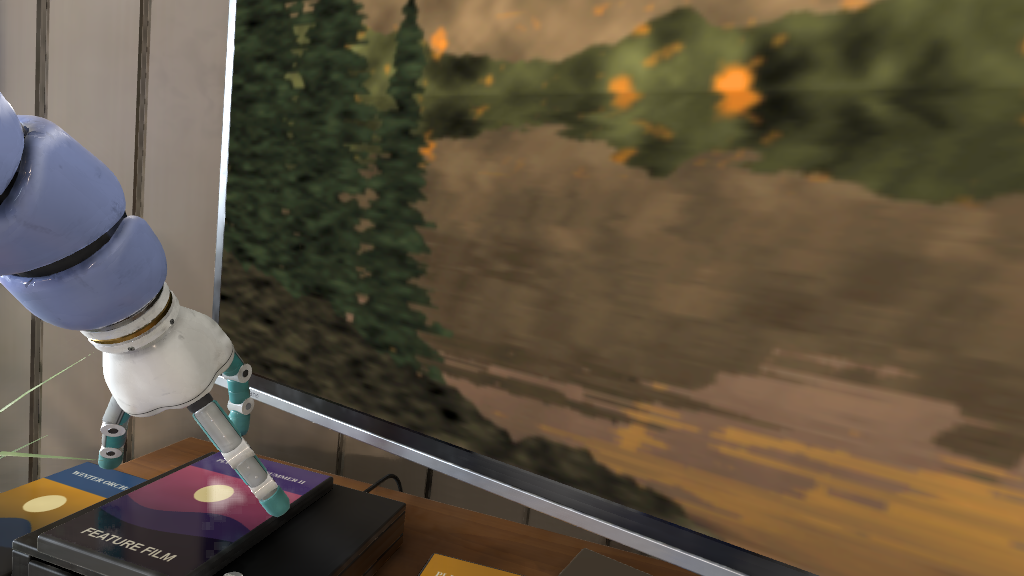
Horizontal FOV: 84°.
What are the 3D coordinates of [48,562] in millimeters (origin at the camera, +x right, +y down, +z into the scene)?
(-369, 219, 456)

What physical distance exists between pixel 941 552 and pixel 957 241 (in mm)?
179

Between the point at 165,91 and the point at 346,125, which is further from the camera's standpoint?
the point at 165,91

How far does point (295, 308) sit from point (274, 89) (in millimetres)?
232

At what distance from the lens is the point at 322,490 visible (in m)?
0.56

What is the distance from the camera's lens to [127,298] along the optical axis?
361mm

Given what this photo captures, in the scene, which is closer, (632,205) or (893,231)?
(893,231)

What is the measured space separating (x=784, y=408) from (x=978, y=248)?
13.9 cm

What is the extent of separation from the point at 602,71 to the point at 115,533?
1.682 feet

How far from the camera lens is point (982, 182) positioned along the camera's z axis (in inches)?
12.36

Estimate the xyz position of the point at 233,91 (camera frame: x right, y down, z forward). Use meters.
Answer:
(-0.310, -0.219, 0.639)

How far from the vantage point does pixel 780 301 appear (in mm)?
367

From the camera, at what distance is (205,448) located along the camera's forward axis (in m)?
0.74

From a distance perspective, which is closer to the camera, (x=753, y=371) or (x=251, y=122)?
(x=753, y=371)

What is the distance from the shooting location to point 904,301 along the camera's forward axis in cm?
33.4

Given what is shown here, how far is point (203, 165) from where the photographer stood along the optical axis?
75.9 cm

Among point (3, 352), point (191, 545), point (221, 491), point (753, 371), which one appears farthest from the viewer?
point (3, 352)

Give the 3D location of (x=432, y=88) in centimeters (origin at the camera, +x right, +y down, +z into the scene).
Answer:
(-6.9, -17.4, 50.0)

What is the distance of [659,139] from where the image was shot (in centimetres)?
40.2

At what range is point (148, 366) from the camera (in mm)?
405

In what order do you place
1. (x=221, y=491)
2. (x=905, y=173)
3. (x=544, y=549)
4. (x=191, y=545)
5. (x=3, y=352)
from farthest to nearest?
(x=3, y=352) → (x=544, y=549) → (x=221, y=491) → (x=191, y=545) → (x=905, y=173)

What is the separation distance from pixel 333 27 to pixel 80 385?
566 mm

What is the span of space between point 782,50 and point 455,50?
0.843 feet
